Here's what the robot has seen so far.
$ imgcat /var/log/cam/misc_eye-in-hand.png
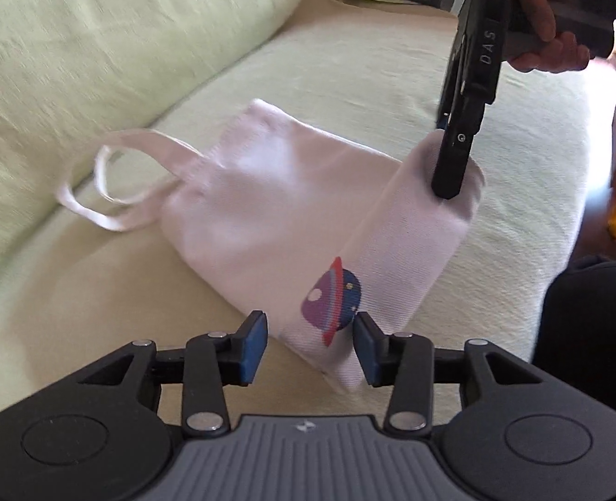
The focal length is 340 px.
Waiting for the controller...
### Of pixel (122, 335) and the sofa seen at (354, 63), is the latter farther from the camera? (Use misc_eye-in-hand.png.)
Yes.

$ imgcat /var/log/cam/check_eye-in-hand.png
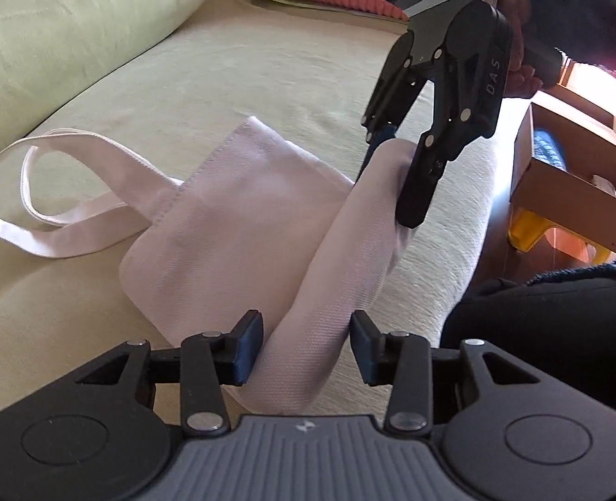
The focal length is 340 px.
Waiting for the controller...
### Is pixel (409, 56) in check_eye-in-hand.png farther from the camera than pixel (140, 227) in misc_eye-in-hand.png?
No.

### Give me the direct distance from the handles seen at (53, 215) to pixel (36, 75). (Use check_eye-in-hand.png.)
9.8 in.

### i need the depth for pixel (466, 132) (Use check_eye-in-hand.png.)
5.4 in.

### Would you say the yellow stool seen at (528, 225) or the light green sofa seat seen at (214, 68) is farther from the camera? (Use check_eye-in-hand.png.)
The yellow stool.

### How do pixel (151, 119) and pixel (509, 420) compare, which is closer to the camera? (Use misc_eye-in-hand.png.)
Pixel (509, 420).

